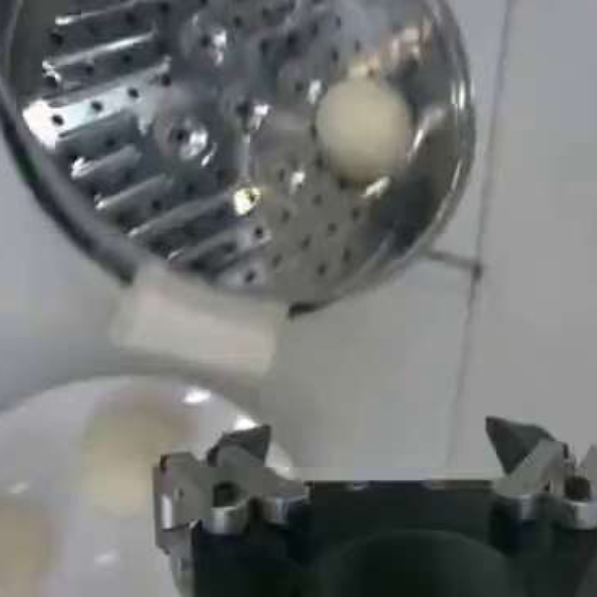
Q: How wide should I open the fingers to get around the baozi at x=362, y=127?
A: 6.9 centimetres.
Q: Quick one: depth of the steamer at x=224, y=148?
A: 36.0 centimetres.
